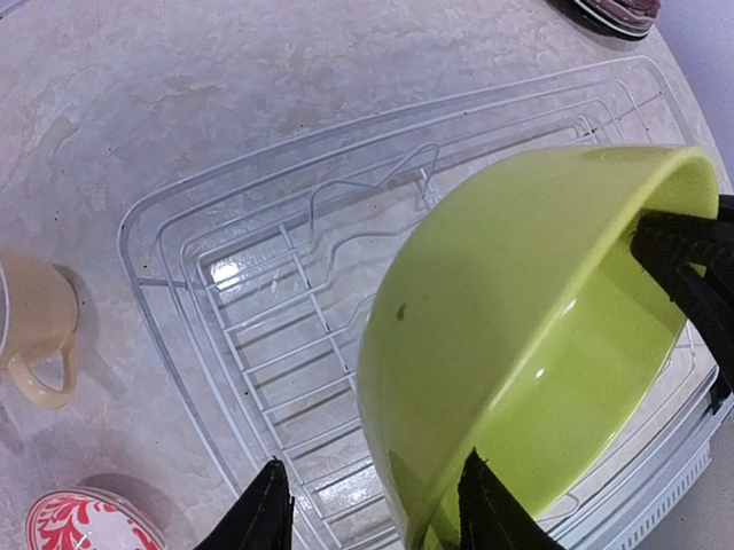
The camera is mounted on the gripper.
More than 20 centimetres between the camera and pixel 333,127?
yes
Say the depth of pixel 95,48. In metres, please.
0.259 metres
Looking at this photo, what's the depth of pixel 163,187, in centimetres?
26.7 centimetres
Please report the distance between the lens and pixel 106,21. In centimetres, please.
26.2 centimetres
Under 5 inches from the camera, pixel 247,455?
no
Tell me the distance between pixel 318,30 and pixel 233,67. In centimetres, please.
8.1 centimetres
